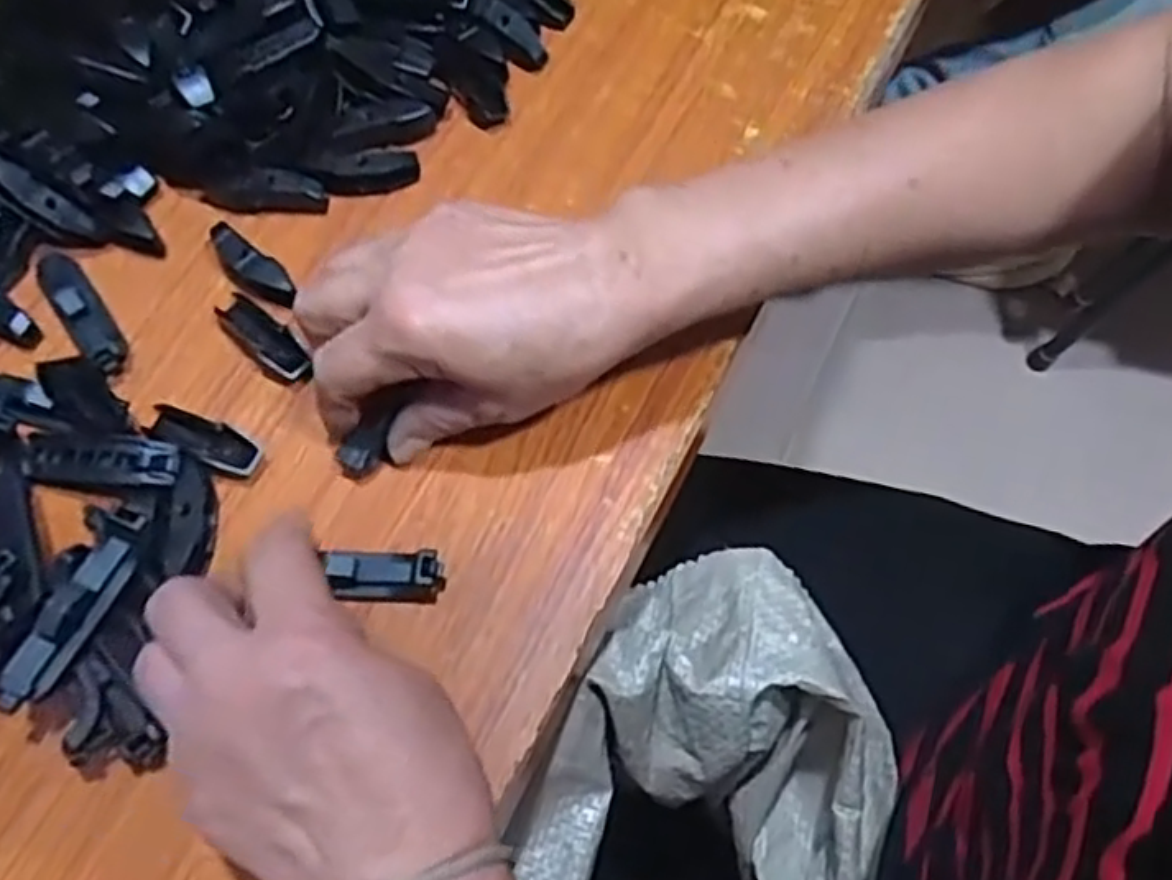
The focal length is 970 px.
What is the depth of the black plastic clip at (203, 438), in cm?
39.5
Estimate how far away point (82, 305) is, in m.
0.411
